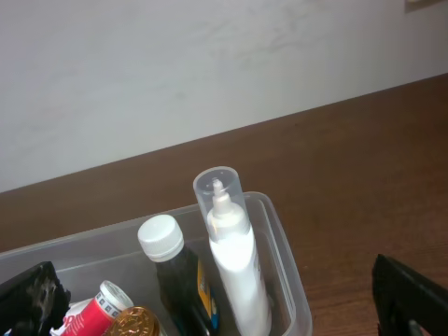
In the gripper's forward direction, the gap from the tips to the white ribbed cap at 161,233 measures 10 centimetres.
Taken left-right from the claw, the container at 98,255 is located 10 centimetres to the left.
The gripper's remaining advance to be level with the white bottle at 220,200 is 10 centimetres.
The left-right offset of the white bottle with respect to the end effector is 1 centimetre to the right.
